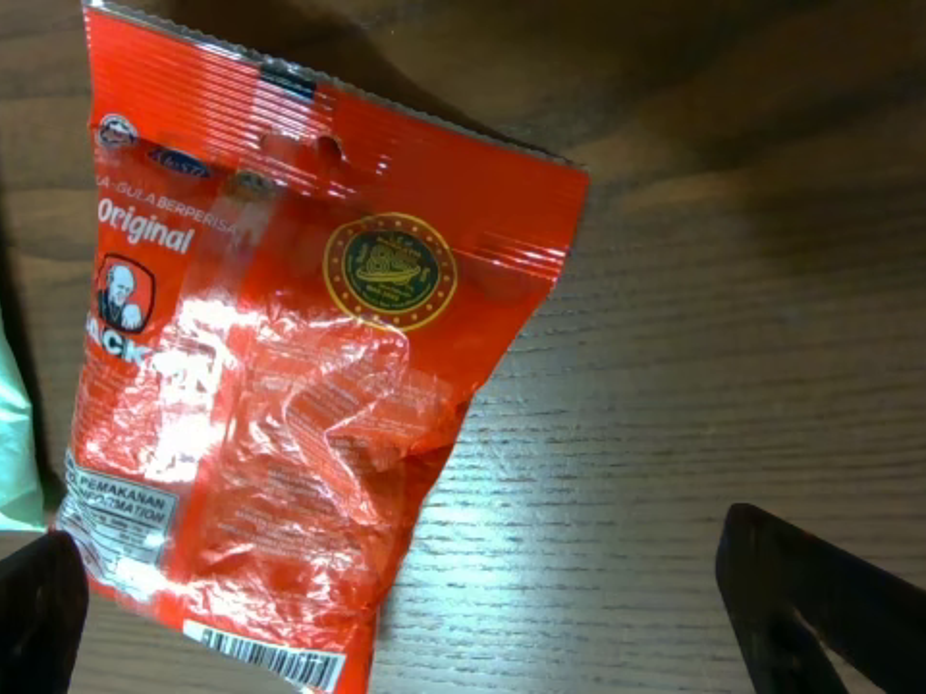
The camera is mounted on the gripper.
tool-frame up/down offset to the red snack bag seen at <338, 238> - up by 0.04 m
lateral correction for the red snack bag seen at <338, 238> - left
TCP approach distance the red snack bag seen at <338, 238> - 0.06 m
